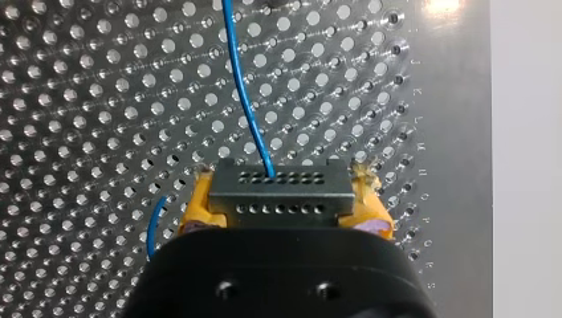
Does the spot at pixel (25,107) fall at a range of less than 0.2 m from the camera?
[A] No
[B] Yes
A
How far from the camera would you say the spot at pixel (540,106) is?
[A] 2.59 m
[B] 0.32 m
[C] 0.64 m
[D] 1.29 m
B
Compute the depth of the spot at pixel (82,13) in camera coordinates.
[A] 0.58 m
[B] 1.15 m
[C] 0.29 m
C
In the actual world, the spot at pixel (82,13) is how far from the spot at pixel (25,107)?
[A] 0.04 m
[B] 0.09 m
B
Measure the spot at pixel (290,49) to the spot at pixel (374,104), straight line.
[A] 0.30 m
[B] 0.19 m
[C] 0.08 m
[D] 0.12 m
C
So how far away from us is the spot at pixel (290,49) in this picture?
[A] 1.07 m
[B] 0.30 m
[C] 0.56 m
B
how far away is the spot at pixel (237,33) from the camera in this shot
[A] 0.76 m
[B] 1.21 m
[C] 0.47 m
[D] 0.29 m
D
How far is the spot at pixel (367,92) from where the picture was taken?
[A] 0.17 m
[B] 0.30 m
B
